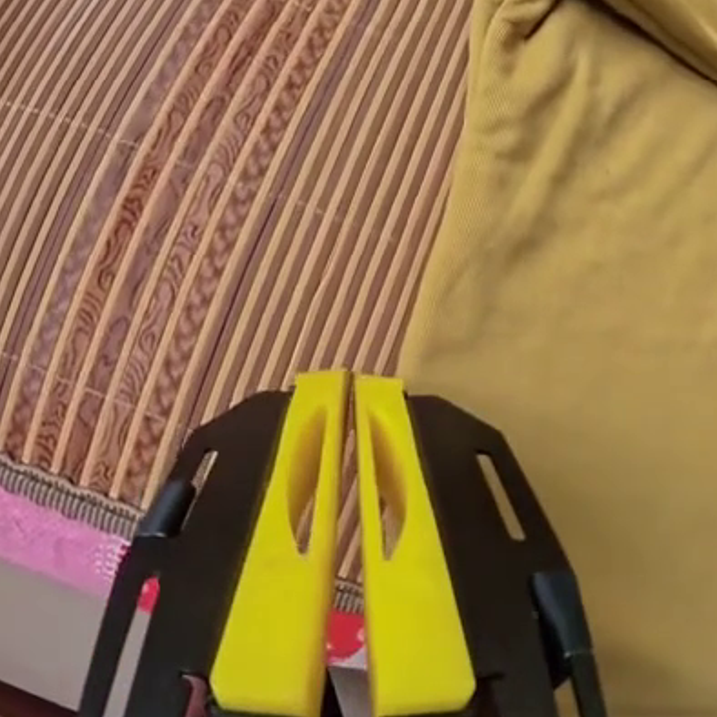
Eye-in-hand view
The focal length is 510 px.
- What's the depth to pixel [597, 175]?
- 26.4 centimeters
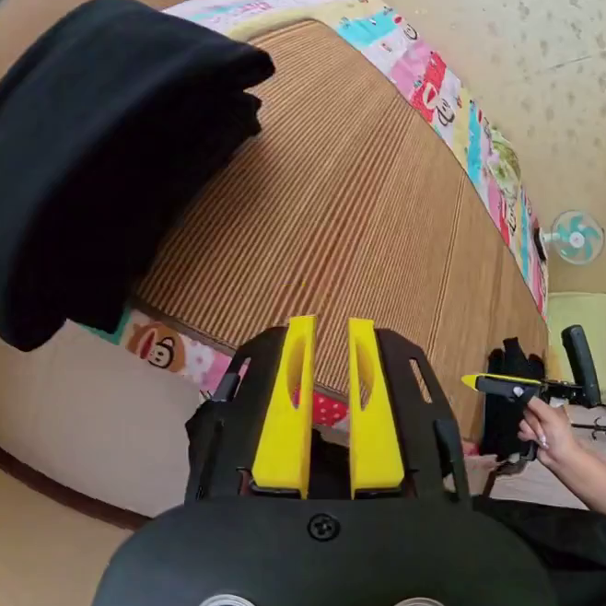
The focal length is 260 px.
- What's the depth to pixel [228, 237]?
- 43.4 centimeters
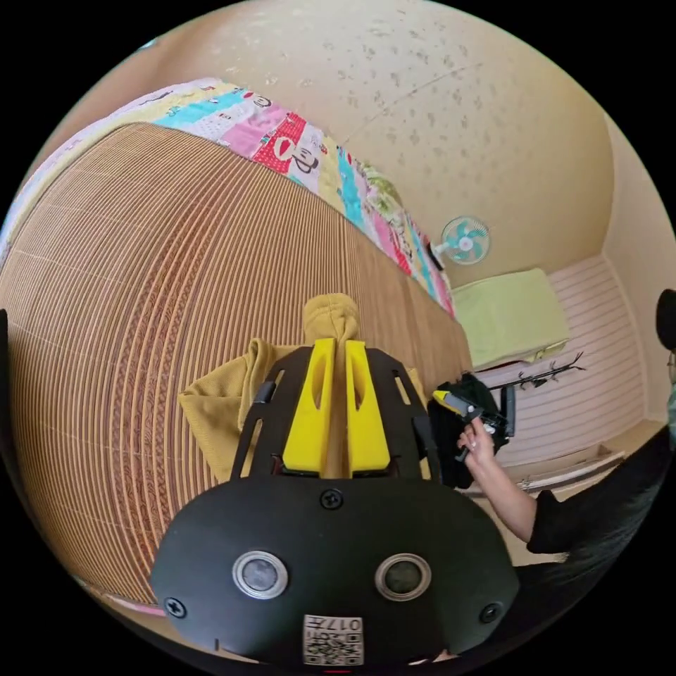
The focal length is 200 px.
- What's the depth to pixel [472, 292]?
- 237.3 centimeters
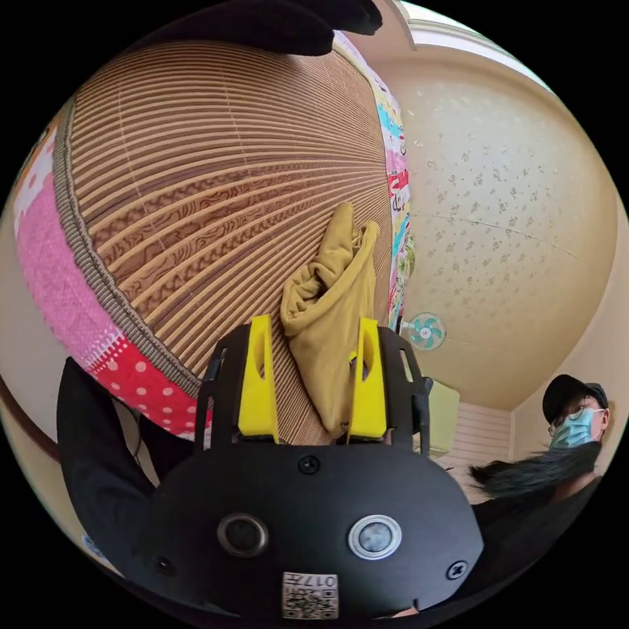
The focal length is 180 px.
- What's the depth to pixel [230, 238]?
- 15.9 centimeters
